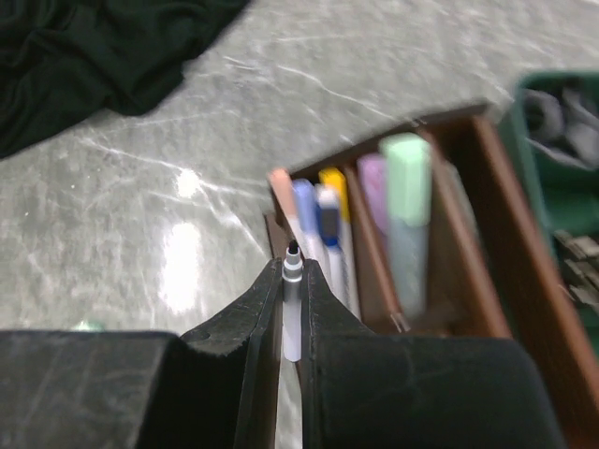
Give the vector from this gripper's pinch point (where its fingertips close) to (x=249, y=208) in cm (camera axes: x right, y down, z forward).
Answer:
(-4.5, -3.1, 17.8)

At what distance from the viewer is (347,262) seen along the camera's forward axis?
24.2cm

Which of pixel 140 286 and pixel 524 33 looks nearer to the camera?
pixel 140 286

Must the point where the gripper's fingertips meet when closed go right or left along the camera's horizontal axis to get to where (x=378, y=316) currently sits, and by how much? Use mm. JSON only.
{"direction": "right", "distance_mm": 47}

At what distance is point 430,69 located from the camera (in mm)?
379

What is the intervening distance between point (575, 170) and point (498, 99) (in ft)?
0.407

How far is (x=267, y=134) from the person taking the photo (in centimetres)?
35.1

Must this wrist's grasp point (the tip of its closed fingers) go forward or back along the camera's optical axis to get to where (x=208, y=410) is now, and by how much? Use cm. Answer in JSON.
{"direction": "back", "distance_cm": 10.3}

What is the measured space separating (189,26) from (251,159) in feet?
0.492

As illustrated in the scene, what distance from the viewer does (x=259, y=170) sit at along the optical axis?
0.339m

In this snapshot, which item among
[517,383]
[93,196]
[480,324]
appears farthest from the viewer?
[93,196]

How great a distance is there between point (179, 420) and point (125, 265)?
30.7 centimetres

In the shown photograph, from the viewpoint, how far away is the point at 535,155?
0.882 ft

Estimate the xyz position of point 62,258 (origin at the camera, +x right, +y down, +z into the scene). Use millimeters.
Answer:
(-208, 31, 310)

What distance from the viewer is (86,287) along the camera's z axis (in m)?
0.303

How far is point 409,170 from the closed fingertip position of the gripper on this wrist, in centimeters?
8.4

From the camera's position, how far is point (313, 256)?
0.232 metres

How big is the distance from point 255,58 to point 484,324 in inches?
12.90

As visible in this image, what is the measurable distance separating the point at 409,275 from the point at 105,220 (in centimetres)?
26.0

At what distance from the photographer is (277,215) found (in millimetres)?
287

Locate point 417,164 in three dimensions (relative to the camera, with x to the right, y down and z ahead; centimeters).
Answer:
(5.7, -3.0, 18.8)

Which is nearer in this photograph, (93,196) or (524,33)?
(93,196)

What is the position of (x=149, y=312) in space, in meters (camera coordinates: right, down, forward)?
(-0.128, 0.073, 0.298)

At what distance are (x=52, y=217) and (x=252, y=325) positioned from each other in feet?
1.047

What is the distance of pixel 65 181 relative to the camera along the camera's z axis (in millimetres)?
332

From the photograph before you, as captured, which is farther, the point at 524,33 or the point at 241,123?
the point at 524,33

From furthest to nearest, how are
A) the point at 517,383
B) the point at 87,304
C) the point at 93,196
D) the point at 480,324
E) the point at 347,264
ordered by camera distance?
the point at 93,196
the point at 87,304
the point at 347,264
the point at 480,324
the point at 517,383
